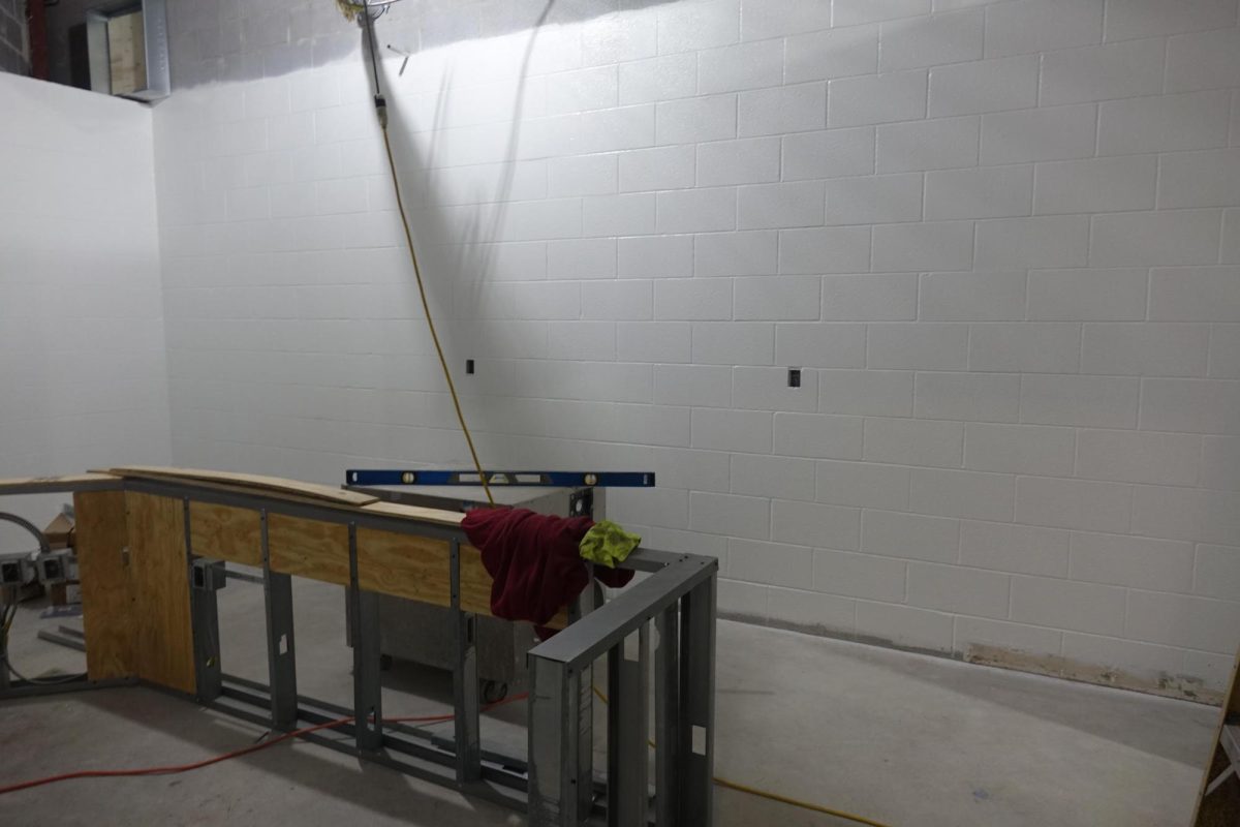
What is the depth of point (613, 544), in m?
2.133
